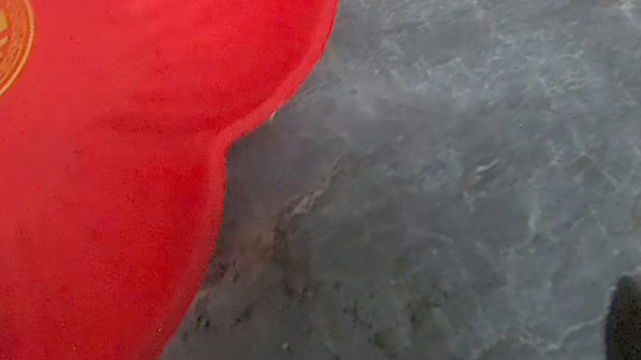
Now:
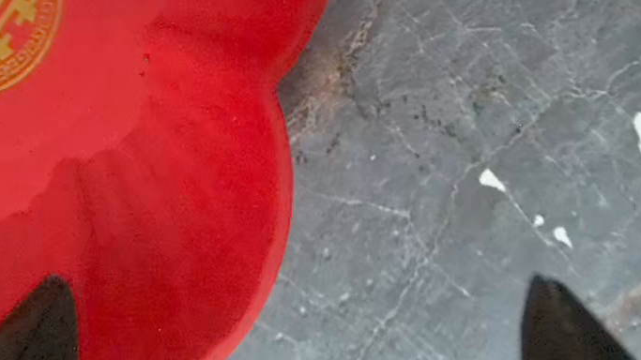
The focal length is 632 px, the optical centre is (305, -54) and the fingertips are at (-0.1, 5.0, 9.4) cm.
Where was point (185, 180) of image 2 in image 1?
[64, 287]
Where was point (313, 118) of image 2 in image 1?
[232, 276]
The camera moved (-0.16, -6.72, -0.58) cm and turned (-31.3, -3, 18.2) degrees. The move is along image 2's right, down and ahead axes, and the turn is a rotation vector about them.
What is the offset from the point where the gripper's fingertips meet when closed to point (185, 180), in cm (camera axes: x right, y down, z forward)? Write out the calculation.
In image 1: (64, 287)
Lens distortion: small
Corrected for the turn = (64, 287) rotated by (31.3, 3, -18.2) degrees = (182, -41)
Shift in y = -41 − 180 = -221 px
Pixels from centre = -41 − (-54) = 13 px
Depth = (focal length × move down − pixels from centre × move ahead) ÷ shift = (632 × (-6.72) − 13 × (-0.58)) ÷ (-221) = (-4247.04 − (-7.54)) ÷ (-221) = -4239.5 ÷ (-221) = 19.2 cm
Right of the camera ≈ -3.6 cm
Down from the camera ≈ 6.7 cm
Offset = (right, down, depth) − fingertips = (-3.6, 6.7, 19.2) − (-0.1, 5.0, 9.4) = (-3.5, 1.7, 9.8) cm
Between the fingers? no
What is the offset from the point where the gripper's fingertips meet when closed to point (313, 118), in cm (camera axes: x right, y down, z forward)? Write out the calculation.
In image 1: (232, 276)
Lens distortion: small
Corrected for the turn = (232, 276) rotated by (31.3, 3, -18.2) degrees = (315, -90)
Shift in y = -90 − 118 = -208 px
Pixels from centre = -90 − (-54) = -36 px
Depth = (focal length × move down − pixels from centre × move ahead) ÷ shift = (632 × (-6.72) − (-36) × (-0.58)) ÷ (-208) = (-4247.04 − 20.88) ÷ (-208) = -4267.92 ÷ (-208) = 20.5 cm
Right of the camera ≈ 0.3 cm
Down from the camera ≈ 5.2 cm
Offset = (right, down, depth) − fingertips = (0.3, 5.2, 20.5) − (-0.1, 5.0, 9.4) = (0.4, 0.2, 11.1) cm
Between the fingers? no
